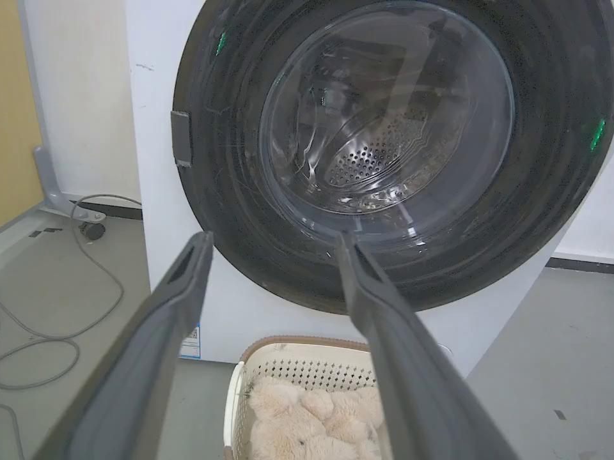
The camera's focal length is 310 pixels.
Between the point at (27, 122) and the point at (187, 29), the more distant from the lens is the point at (27, 122).
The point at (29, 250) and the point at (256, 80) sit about 924 mm from each other.
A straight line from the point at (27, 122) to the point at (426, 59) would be 1017 mm long.
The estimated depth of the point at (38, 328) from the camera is 634 mm.
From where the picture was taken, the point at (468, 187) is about 453 mm away.
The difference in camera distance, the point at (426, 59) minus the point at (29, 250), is -469 mm.
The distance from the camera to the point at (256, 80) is 347 mm.
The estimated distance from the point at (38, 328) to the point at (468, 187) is 875 mm.
